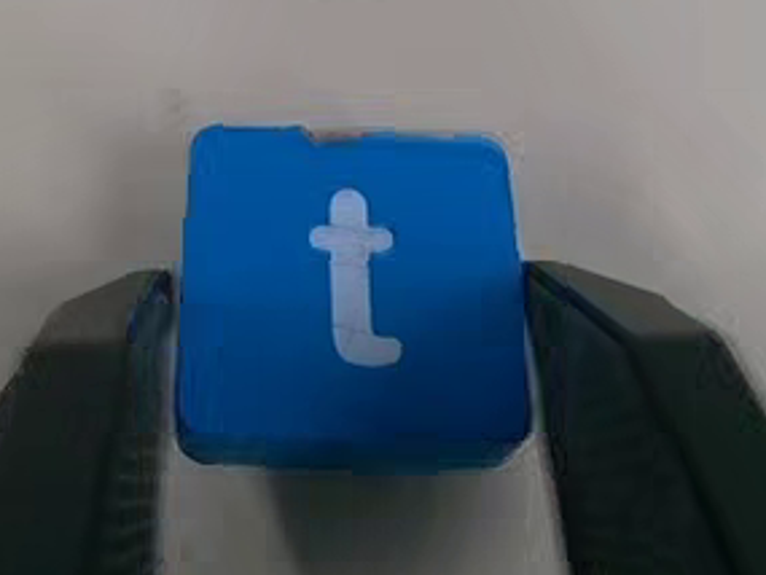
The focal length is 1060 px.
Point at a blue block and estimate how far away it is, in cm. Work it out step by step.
Position in the image: (356, 294)
Opposite edges: (184, 293), (522, 308)
Size in pixels = sqrt((522 - 184)^2 + (308 - 293)^2) = 338 px
True size ≈ 3.2 cm
Depth = focal length * true size / size in pixels = 1060 * 3.2 / 338 = 10.0 cm
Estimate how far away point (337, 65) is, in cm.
12.9
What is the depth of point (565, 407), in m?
0.09
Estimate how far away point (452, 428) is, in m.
0.09
